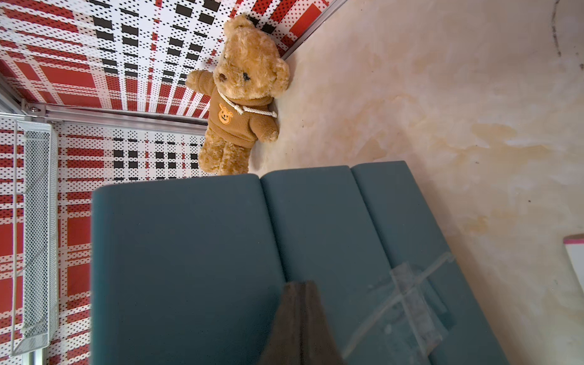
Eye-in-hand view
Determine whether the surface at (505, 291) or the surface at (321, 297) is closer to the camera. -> the surface at (321, 297)
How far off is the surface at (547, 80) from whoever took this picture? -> ~145 mm
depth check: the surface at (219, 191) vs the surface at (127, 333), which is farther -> the surface at (219, 191)
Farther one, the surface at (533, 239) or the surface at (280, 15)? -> the surface at (280, 15)
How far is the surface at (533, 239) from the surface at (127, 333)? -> ~246 mm
